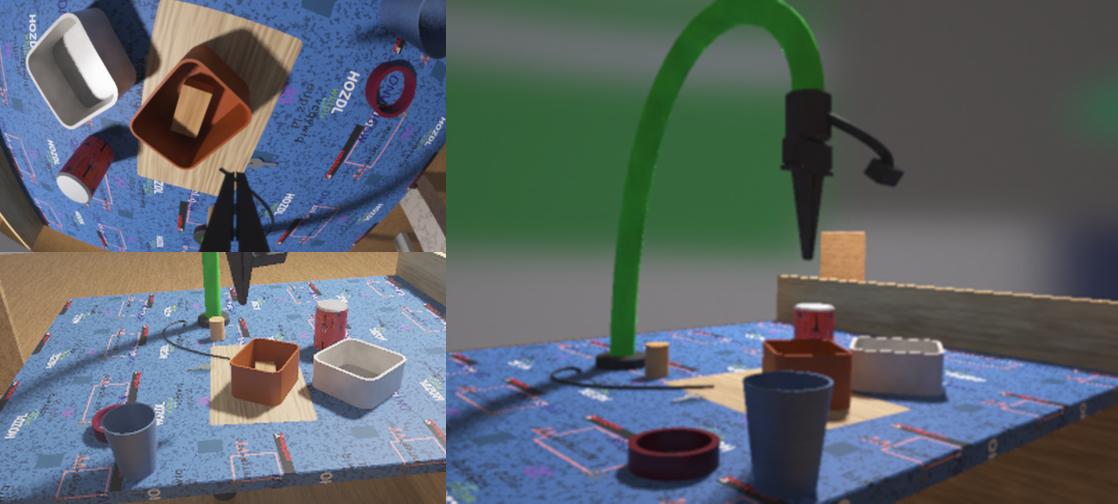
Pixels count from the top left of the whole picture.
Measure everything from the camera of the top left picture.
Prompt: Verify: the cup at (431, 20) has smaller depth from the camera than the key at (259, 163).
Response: Yes

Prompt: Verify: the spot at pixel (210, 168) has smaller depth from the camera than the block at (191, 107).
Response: No

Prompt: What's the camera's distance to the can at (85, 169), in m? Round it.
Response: 0.32 m

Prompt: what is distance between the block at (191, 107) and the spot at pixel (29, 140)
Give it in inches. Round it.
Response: 18 in

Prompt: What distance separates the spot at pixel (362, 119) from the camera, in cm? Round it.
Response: 33 cm

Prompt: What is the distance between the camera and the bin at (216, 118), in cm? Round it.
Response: 34 cm

